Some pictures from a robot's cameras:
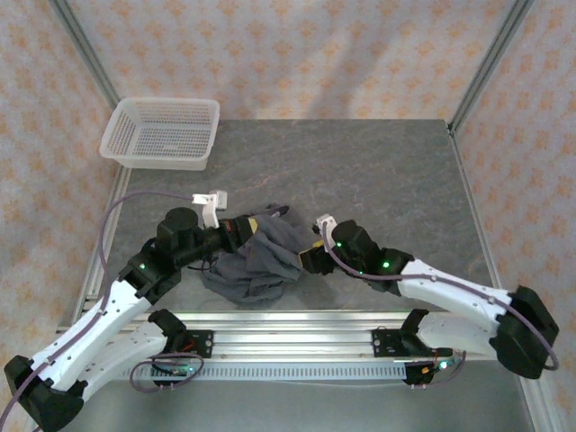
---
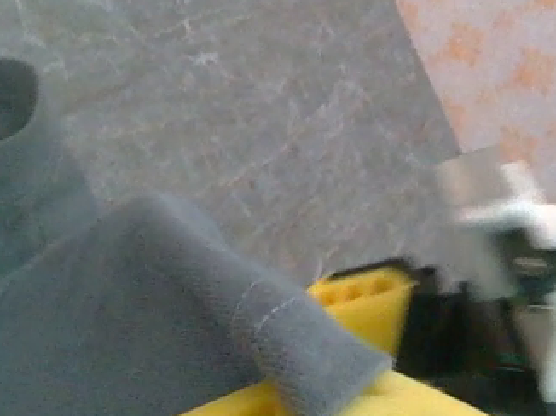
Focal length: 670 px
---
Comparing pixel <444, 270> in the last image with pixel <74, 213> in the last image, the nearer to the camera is pixel <74, 213> in the last image.
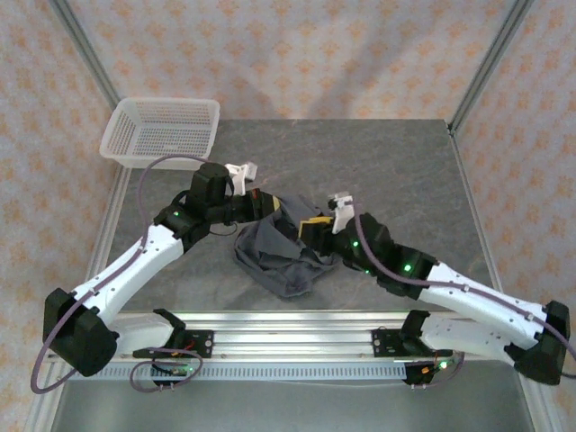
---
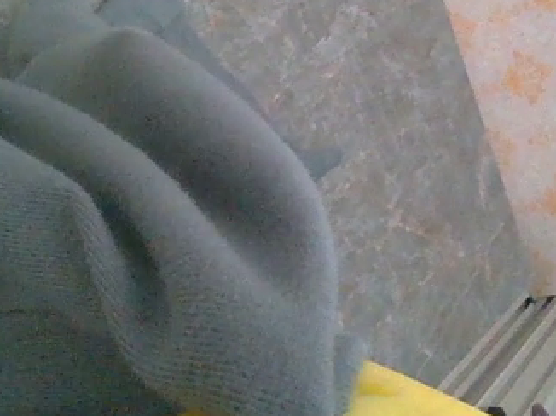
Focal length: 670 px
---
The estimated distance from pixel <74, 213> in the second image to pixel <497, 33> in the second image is 62.2 centimeters.
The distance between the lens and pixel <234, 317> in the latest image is 7.7 centimeters.
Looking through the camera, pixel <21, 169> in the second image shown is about 26.8 centimeters away.
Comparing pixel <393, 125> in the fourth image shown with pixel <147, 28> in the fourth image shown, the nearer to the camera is pixel <147, 28> in the fourth image shown.
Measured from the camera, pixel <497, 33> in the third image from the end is 76.6 centimeters away.
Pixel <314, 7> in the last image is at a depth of 51.0 centimeters.
